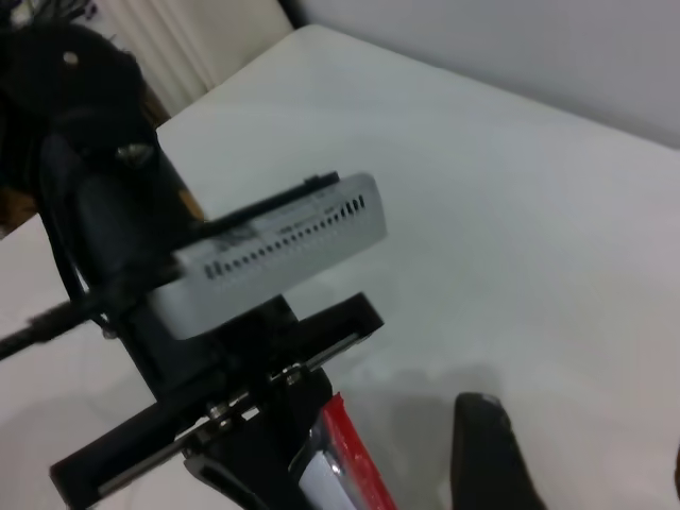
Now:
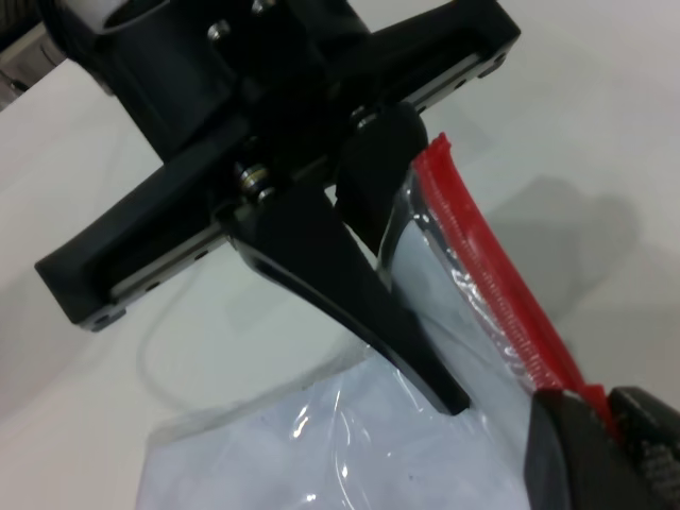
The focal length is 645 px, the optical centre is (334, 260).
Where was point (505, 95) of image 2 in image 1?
[403, 302]
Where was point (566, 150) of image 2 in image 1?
[443, 352]
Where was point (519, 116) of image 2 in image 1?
[412, 321]
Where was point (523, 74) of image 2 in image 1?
[415, 287]
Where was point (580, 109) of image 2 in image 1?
[452, 321]
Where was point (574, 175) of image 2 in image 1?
[447, 373]
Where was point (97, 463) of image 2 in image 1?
out of view
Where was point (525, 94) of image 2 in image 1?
[416, 303]
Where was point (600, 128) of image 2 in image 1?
[465, 337]
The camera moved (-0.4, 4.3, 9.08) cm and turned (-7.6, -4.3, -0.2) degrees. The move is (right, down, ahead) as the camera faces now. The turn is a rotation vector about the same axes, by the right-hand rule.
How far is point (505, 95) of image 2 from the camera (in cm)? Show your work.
In image 1: (403, 302)
Lens distortion: small
With the camera's turn undone = (403, 302) rotated by (7.6, 4.3, 0.2) degrees = (453, 217)
Disparity in y = 217 - 95 = 122 px
Pixels from centre = 217 - 260 = -43 px
Depth = (focal length * move down - pixels from centre * move ahead) / disparity = (645 * 4.3 - (-43) * 9.08) / 122 = (2773.5 - (-390.44)) / 122 = 3163.94 / 122 = 25.9 cm
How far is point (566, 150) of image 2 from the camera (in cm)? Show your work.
In image 1: (443, 352)
Lens distortion: small
With the camera's turn undone = (443, 352) rotated by (7.6, 4.3, 0.2) degrees = (492, 267)
Disparity in y = 267 - 150 = 117 px
Pixels from centre = 267 - 260 = 7 px
Depth = (focal length * move down - pixels from centre * move ahead) / disparity = (645 * 4.3 - 7 * 9.08) / 117 = (2773.5 - 63.56) / 117 = 2709.94 / 117 = 23.2 cm
